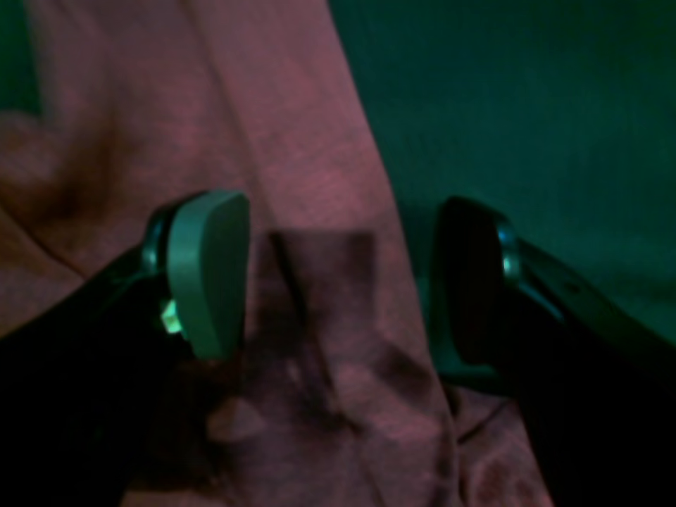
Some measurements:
Q: What's the depth of the point at column 53, row 118 in this frame? Report lengths in centimeters.
A: 10.1 centimetres
Q: Estimate depth: the point at column 574, row 203. Report lengths in centimeters.
A: 13.1 centimetres
Q: What's the length of the vector from the point at column 375, row 398 to the point at column 504, row 427? Report lengths in centimeters.
A: 4.4 centimetres
Q: please estimate depth for the point at column 375, row 398
Report lengths in centimeters.
A: 11.2 centimetres
Q: Tell me how far it is between the point at column 231, row 399 and the point at column 574, row 203. Report lengths in centimeters.
A: 12.8 centimetres
Q: What is the distance between the camera and the point at column 231, row 399? Report lengths in centimeters.
A: 11.3 centimetres
Q: Compute the depth of the point at column 29, row 120 in camera coordinates. Report lengths in centimeters.
A: 10.3 centimetres
Q: the depth at the point at column 504, row 427? Report lengths in centimeters.
A: 12.1 centimetres
